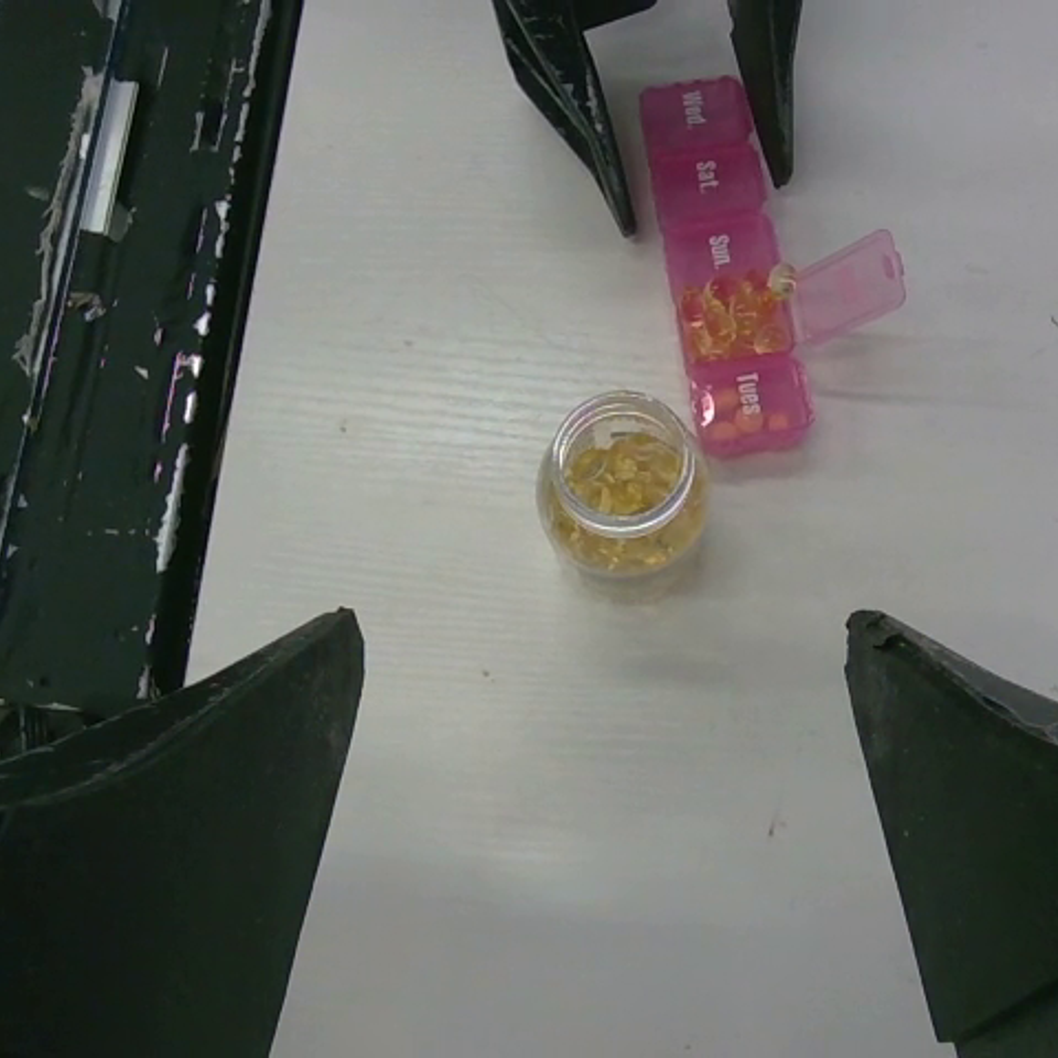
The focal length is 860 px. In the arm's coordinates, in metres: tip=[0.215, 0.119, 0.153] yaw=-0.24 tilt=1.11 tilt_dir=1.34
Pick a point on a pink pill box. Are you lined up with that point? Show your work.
Pink pill box: pixel (752, 309)
Going straight down, the gripper lands at: (613, 675)
Offset right in the image ≈ 0.048 m
Offset up in the image ≈ 0.123 m
Image right, in the arm's axes = (cos(yaw), sin(yaw)) = (cos(-0.24), sin(-0.24)) = (0.971, -0.238)
Image up, in the arm's axes = (-sin(yaw), cos(yaw)) = (0.238, 0.971)
Move = offset right * image right + offset up * image up = 0.048 * (0.971, -0.238) + 0.123 * (0.238, 0.971) = (0.076, 0.108) m
New position = tip + move = (0.215, 0.119) + (0.076, 0.108) = (0.291, 0.227) m
Length of the move = sqrt(0.076^2 + 0.108^2) = 0.132 m
Lined up (within 0.02 m)? 0.132 >= 0.02, so no
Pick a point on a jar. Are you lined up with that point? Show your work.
Jar: pixel (620, 494)
Going straight down, the gripper lands at: (613, 675)
Offset right in the image ≈ 0.003 m
Offset up in the image ≈ 0.043 m
Image right, in the arm's axes = (cos(yaw), sin(yaw)) = (cos(-0.24), sin(-0.24)) = (0.971, -0.238)
Image up, in the arm's axes = (-sin(yaw), cos(yaw)) = (0.238, 0.971)
Move = offset right * image right + offset up * image up = 0.003 * (0.971, -0.238) + 0.043 * (0.238, 0.971) = (0.013, 0.041) m
New position = tip + move = (0.215, 0.119) + (0.013, 0.041) = (0.228, 0.160) m
Length of the move = sqrt(0.013^2 + 0.041^2) = 0.043 m
Lined up (within 0.02 m)? 0.043 >= 0.02, so no
